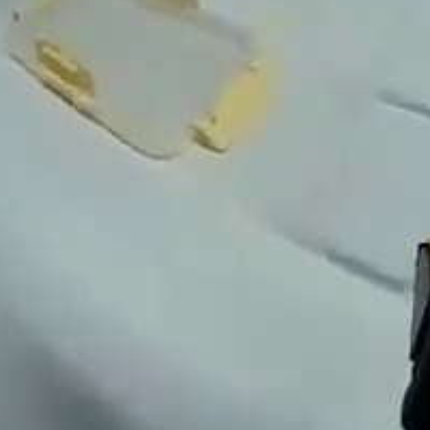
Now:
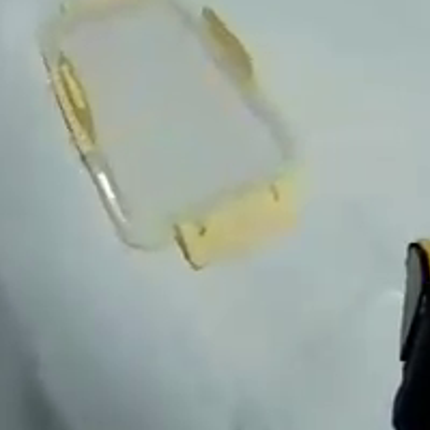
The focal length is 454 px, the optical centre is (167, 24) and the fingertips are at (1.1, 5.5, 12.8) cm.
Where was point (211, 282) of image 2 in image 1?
[238, 157]
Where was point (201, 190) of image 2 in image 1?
[197, 96]
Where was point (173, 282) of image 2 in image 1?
[206, 170]
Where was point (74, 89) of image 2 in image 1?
[60, 59]
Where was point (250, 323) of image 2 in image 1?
[286, 171]
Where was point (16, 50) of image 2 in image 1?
out of view
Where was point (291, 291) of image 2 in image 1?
[304, 136]
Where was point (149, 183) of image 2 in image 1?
[151, 108]
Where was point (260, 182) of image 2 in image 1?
[238, 68]
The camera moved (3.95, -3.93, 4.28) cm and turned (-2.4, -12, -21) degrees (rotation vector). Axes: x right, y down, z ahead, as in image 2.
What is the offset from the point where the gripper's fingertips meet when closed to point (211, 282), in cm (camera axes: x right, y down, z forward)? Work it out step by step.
In image 1: (238, 157)
Lens distortion: too large to triangulate
Depth by eye ~ 18.4 cm
Right of the camera ~ 2.1 cm
Down from the camera ~ 11.9 cm
Offset = (right, down, depth) - fingertips = (2.1, 11.9, 18.4) - (1.1, 5.5, 12.8) = (1.0, 6.4, 5.6) cm
Between the fingers? no
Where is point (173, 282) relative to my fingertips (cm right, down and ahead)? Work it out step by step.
In image 1: (206, 170)
Lens distortion: too large to triangulate
Depth by eye ~ 18.4 cm
Right of the camera ~ 0.3 cm
Down from the camera ~ 11.8 cm
Offset = (right, down, depth) - fingertips = (0.3, 11.8, 18.4) - (1.1, 5.5, 12.8) = (-0.8, 6.3, 5.6) cm
Between the fingers? no
